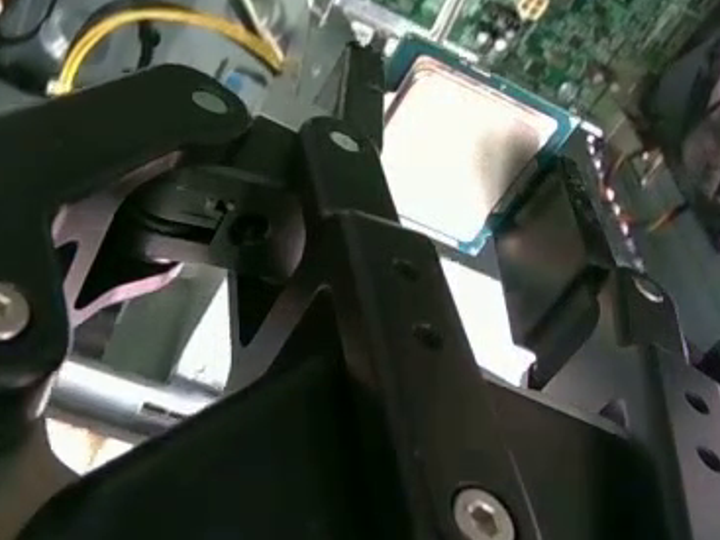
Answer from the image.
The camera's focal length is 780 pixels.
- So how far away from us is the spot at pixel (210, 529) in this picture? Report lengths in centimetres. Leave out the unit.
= 6.3
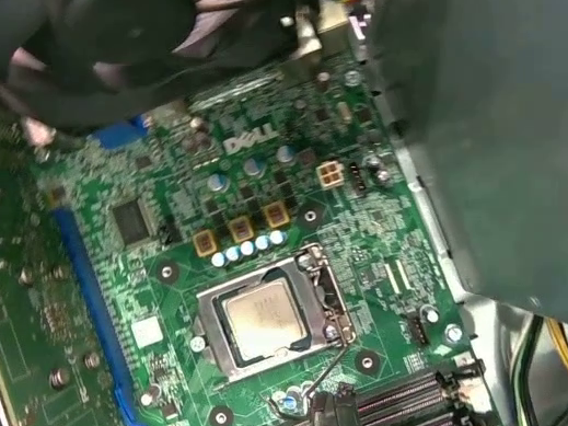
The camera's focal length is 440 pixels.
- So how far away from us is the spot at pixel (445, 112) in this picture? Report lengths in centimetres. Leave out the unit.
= 15.3
